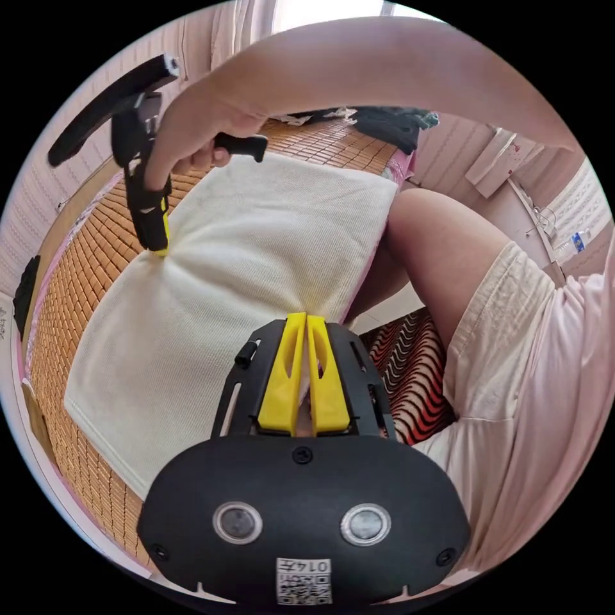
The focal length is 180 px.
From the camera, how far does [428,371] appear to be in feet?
0.73

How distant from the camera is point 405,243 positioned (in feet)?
0.99

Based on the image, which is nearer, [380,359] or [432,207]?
[432,207]

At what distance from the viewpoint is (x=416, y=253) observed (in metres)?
0.28

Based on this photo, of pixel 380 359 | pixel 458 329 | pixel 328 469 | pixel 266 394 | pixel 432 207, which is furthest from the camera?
pixel 380 359

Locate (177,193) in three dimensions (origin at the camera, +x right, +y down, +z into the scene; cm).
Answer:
(-30.0, -27.2, 28.7)

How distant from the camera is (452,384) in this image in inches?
7.83

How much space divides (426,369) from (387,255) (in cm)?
28.4

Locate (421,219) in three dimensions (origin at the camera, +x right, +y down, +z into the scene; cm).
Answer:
(20.2, -17.2, 26.5)

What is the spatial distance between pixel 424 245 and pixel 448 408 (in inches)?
10.42

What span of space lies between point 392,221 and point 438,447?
415mm

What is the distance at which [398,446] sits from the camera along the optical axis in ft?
0.15

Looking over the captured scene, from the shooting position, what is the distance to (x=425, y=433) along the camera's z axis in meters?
0.19

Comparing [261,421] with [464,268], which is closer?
[261,421]

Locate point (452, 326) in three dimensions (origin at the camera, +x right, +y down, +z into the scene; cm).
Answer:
(20.0, 1.7, 20.7)

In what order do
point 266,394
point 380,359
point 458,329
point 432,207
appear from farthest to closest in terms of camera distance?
point 380,359 > point 432,207 > point 458,329 > point 266,394

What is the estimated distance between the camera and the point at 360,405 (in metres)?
0.07

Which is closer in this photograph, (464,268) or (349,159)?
(464,268)

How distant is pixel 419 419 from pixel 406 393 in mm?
44

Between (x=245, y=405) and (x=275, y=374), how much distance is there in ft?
0.07

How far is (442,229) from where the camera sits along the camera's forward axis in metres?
0.23

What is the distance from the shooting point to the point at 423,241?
26.0 cm

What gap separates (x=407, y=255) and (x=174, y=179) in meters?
0.58
